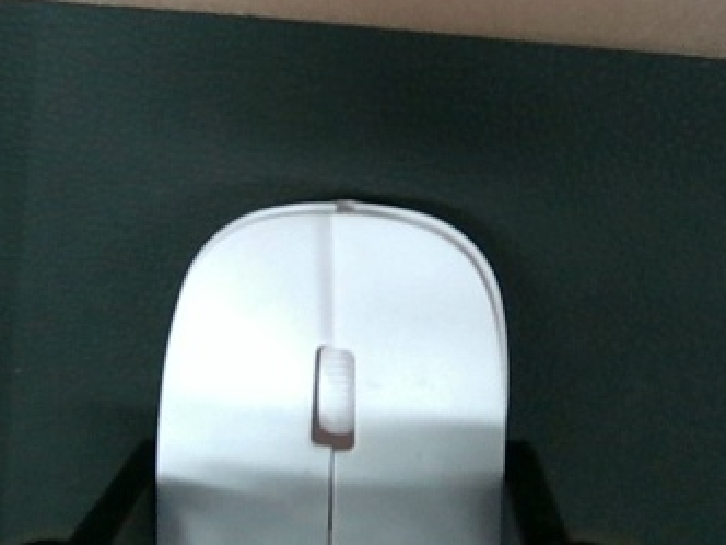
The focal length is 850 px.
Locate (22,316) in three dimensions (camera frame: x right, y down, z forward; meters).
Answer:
(-0.063, 0.008, 0.160)

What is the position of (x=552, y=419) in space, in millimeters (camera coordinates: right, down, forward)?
(36, 28, 164)

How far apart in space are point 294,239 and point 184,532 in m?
0.050

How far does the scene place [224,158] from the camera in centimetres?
14.9

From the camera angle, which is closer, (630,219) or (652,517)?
(630,219)

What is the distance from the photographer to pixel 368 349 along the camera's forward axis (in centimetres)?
13.4

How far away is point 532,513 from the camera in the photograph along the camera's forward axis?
134 mm

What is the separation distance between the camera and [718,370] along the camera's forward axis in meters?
0.160

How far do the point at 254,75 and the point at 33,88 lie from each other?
1.51 inches

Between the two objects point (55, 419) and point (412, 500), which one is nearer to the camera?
point (412, 500)

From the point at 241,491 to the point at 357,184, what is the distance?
5.4cm

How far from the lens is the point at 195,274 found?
13.5cm

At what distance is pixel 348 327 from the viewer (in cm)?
13.4

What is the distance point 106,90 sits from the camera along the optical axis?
0.145 meters

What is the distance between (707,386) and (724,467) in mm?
18

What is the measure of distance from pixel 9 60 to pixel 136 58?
22 mm

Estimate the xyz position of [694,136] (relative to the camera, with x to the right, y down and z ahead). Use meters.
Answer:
(0.058, -0.024, 0.145)

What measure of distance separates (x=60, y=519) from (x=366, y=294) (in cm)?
8.6

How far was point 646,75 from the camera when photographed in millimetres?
142

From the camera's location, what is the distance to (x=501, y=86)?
0.143 meters

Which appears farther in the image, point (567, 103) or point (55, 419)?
point (55, 419)
